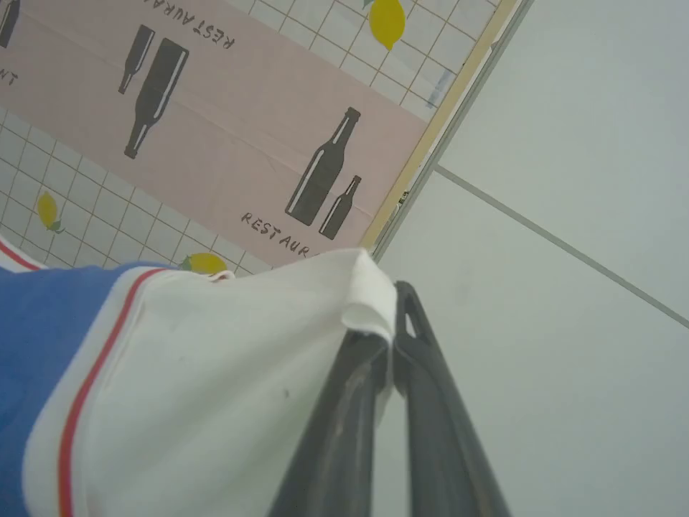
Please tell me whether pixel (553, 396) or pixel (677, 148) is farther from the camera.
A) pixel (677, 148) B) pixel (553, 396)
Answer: B)
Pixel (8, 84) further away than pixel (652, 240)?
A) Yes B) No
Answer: B)
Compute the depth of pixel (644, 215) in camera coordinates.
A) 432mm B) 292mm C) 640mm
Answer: C)
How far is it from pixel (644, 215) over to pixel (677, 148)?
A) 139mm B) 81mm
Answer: A)
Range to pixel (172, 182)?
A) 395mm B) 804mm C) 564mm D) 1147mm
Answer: C)
